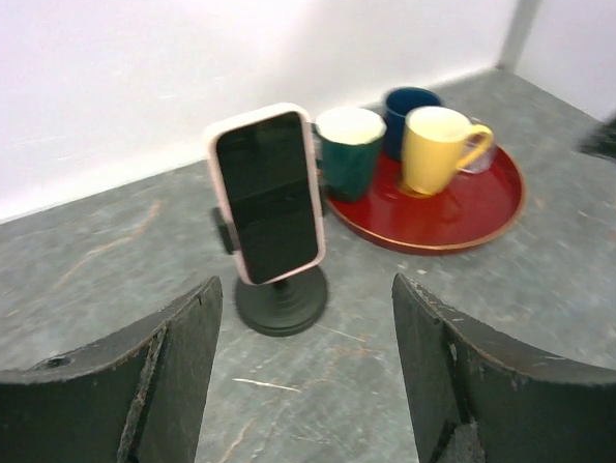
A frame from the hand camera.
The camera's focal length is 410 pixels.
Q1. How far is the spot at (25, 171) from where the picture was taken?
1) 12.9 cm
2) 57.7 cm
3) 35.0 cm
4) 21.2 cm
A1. 2)

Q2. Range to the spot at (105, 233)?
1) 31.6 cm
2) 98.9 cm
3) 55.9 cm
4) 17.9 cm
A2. 3)

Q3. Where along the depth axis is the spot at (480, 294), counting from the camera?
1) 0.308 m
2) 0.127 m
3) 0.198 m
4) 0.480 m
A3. 4)

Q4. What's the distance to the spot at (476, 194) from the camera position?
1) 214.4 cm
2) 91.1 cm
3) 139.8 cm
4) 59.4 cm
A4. 4)

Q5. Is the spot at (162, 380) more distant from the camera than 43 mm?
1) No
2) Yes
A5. 2)

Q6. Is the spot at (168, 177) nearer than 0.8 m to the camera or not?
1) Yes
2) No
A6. 1)

